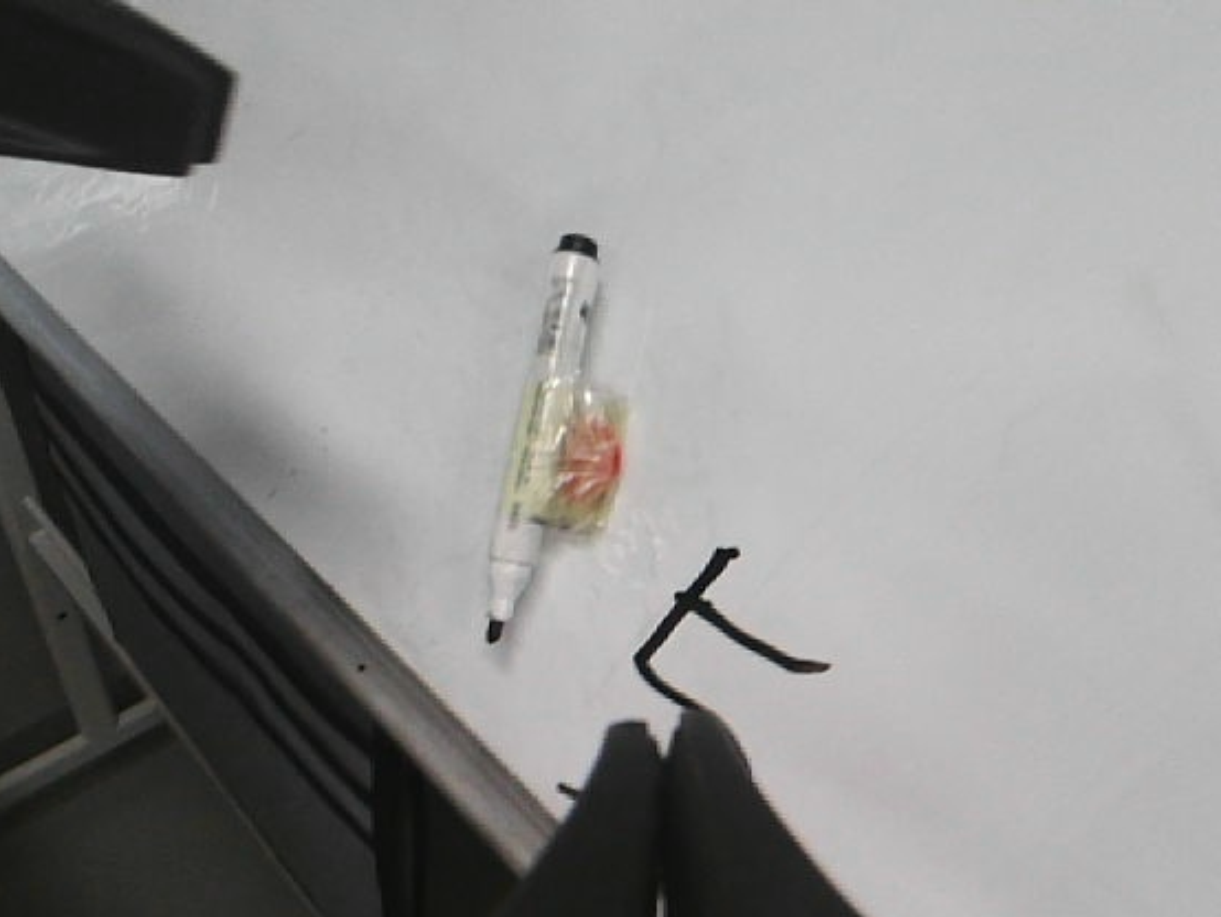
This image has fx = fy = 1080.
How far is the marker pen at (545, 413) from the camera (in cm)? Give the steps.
True size ≈ 12.8 cm
Opposite edges: (498, 637), (583, 236)
Size in the image = √((583 − 498)² + (637 − 236)²) = 410 px
Depth = focal length × true size ÷ size in the image = 1080 × 12.8 ÷ 410 = 33.7 cm
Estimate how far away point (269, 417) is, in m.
0.416
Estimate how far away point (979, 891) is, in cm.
27.1
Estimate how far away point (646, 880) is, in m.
0.083
